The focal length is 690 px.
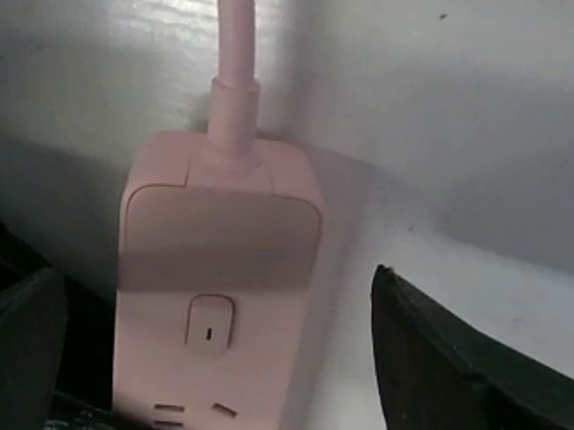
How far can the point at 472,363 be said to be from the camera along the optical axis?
9.5 centimetres

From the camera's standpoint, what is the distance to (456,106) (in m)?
0.152

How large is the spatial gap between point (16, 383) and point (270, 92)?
0.283 ft

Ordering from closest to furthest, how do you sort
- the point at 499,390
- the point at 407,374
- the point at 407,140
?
the point at 499,390 → the point at 407,374 → the point at 407,140

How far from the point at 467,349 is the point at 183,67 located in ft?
0.330

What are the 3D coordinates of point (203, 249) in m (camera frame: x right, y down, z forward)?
(-0.018, 0.007, 0.146)

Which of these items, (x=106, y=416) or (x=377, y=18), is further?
(x=106, y=416)

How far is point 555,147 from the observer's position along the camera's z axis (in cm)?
15.0

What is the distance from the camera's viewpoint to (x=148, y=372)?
0.167 m

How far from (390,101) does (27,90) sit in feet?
0.325

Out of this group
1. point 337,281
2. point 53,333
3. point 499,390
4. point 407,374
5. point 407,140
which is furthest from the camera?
point 337,281

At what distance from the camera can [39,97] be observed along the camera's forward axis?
18.5cm

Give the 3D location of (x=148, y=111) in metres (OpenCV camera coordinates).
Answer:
(-0.036, -0.027, 0.177)

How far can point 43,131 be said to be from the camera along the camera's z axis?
0.626 ft

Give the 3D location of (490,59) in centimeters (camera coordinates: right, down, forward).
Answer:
(4.2, -3.2, 14.5)

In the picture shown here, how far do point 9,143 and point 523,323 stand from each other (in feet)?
0.488

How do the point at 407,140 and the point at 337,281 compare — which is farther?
the point at 337,281

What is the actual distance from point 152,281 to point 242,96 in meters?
0.046

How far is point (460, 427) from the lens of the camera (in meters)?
0.088

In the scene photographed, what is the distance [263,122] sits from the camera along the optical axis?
0.168 meters

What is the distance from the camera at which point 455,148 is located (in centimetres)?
15.7

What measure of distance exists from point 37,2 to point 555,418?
15.3 centimetres

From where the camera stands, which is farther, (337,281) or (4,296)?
(337,281)
